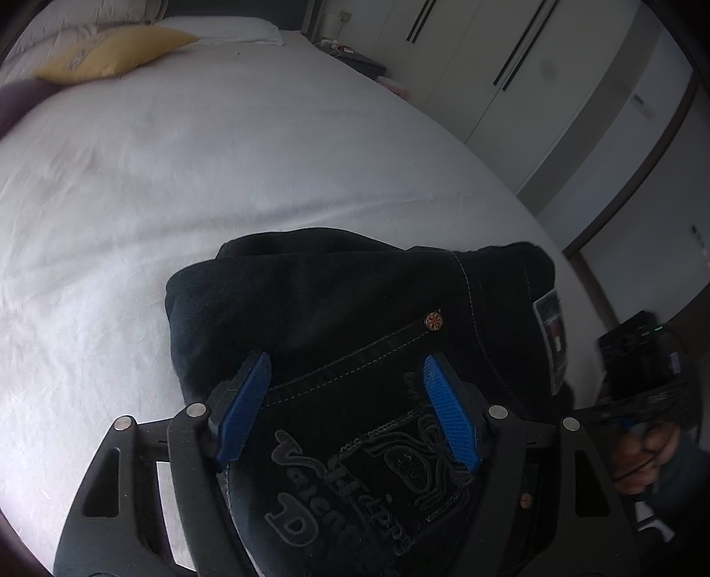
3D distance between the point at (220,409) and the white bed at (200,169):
22.5 cm
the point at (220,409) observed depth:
6.8 cm
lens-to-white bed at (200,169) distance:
20.8 cm
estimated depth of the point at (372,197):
26.4 cm
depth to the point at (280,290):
13.0 cm
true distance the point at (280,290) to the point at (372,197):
17.3 cm
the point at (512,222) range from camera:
36.1 cm
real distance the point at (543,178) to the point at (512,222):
106.0 cm
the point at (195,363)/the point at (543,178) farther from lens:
the point at (543,178)
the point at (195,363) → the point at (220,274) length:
4.6 cm
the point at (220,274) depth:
12.5 cm
